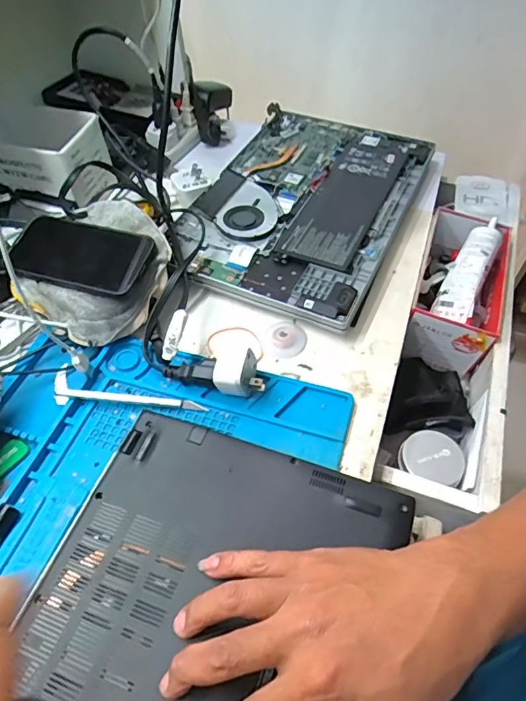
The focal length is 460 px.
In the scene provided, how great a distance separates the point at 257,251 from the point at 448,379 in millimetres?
259

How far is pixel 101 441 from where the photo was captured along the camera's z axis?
1.337ft

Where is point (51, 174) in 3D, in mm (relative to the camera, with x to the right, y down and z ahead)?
(-250, -209, 550)

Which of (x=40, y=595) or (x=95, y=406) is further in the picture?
(x=95, y=406)

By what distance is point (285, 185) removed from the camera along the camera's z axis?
0.602 meters

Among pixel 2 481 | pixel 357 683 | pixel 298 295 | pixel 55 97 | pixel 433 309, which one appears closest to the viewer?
pixel 357 683

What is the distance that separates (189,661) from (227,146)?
0.673 metres

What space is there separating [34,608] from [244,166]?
0.559 m

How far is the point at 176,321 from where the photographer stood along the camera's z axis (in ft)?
1.411

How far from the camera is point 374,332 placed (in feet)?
1.549

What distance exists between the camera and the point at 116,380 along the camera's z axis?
0.445 metres

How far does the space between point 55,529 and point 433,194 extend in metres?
0.599

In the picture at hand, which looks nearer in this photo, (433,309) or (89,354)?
(89,354)

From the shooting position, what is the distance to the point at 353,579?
266mm

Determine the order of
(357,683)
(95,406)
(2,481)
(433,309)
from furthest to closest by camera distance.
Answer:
(433,309), (95,406), (2,481), (357,683)

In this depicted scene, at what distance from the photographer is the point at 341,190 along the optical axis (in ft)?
1.891

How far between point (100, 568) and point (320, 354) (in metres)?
0.264

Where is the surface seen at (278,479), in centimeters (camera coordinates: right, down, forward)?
(1.2, 10.0, 36.1)

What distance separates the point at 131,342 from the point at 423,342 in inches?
12.51

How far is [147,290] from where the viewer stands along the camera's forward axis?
47.0 cm

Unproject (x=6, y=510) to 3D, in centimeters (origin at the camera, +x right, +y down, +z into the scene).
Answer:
(-19.4, 12.2, 35.2)

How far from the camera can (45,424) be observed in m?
0.414

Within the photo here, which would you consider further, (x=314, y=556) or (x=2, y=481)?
(x=2, y=481)
